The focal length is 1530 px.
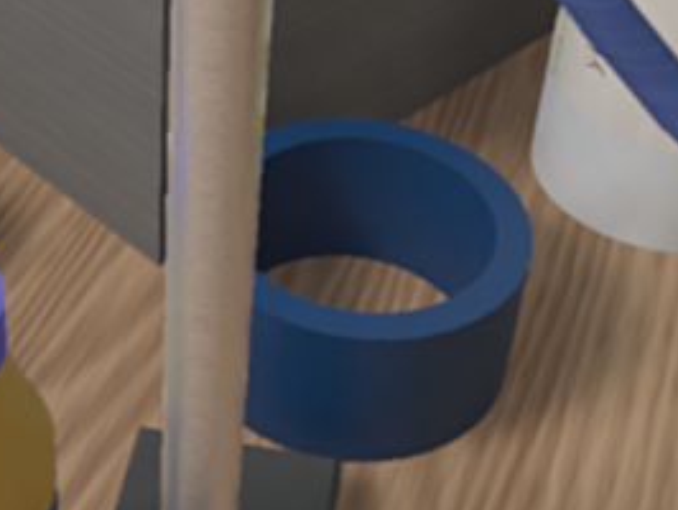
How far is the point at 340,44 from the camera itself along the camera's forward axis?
1.631 ft

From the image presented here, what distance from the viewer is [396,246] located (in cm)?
48.9

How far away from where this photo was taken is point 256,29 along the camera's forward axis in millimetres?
246

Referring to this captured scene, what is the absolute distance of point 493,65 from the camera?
22.98 inches

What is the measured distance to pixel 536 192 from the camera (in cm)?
52.9
